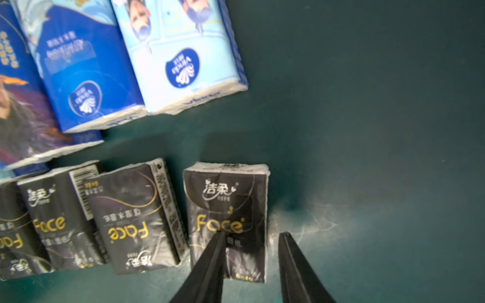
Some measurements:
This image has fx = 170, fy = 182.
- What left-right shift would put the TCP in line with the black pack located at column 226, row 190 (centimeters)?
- 1.0 cm to the left
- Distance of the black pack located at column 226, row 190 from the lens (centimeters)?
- 9.1 cm
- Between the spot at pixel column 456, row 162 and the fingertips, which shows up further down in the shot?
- the fingertips
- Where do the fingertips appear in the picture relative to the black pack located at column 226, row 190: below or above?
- below
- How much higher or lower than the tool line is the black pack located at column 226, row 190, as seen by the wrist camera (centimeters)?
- 2.9 cm up
